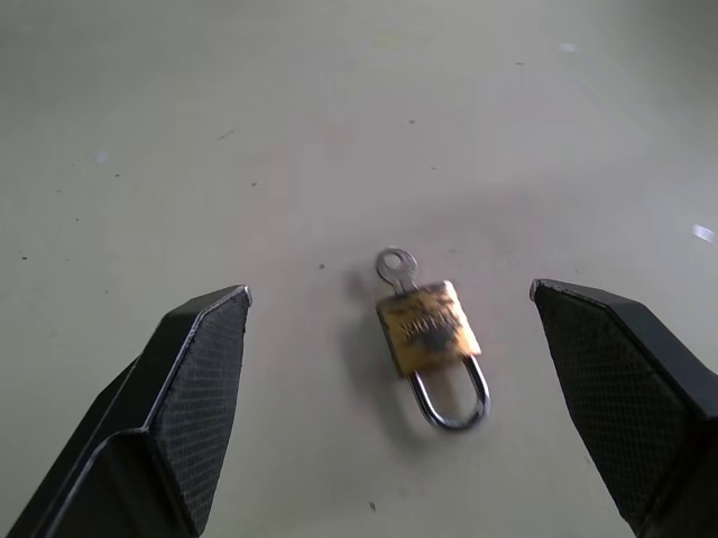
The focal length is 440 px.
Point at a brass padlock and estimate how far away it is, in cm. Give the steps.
Position in the image: (424, 324)
Endpoints: (395, 247), (466, 429)
Apparent size = √((466 - 395)² + (429 - 247)²) = 195 px
Physical size ≈ 5.7 cm
Distance = focal length · physical size / apparent size = 440 · 5.7 / 195 = 12.9 cm
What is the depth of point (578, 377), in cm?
8.4
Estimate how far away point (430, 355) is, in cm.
12.2
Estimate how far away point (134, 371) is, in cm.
6.5
